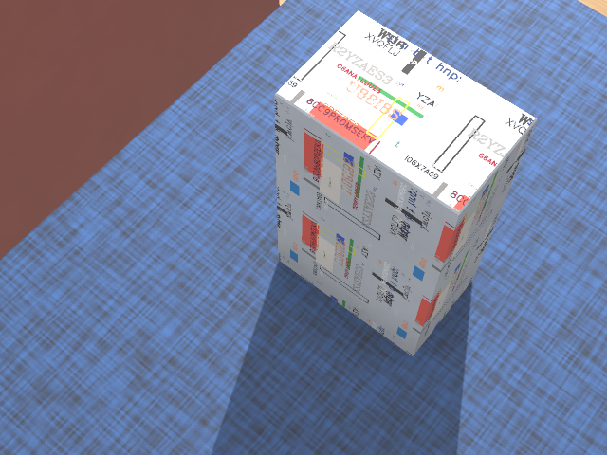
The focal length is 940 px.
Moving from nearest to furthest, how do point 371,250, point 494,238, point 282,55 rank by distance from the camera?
point 371,250 → point 494,238 → point 282,55

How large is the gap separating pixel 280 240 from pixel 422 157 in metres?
0.151

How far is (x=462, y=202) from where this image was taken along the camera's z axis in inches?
14.97

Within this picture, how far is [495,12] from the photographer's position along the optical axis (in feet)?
2.100

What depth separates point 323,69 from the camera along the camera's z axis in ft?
1.350

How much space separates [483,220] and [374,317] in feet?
0.333

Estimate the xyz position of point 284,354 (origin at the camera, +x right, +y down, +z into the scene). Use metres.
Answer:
(-0.011, 0.070, 0.520)

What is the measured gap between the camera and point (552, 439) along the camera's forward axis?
0.500 meters

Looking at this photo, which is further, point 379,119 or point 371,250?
point 371,250

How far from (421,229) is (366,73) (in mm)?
73

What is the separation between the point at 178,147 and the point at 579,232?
0.820 ft

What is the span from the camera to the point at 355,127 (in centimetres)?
39.7

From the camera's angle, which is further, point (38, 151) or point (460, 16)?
point (38, 151)

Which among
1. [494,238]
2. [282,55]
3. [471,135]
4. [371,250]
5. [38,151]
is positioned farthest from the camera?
[38,151]

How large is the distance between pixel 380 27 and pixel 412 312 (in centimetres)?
14.6

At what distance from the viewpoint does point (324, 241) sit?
0.484 m

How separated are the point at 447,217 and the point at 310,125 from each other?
0.071 metres

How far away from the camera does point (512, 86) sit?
61.0cm

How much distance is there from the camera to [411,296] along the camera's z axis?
0.464 metres

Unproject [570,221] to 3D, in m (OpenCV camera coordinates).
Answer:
(0.161, -0.004, 0.563)

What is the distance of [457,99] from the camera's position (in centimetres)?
40.5

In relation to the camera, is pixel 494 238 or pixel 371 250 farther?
pixel 494 238

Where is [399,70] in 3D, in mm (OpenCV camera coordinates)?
(42, -69, 412)
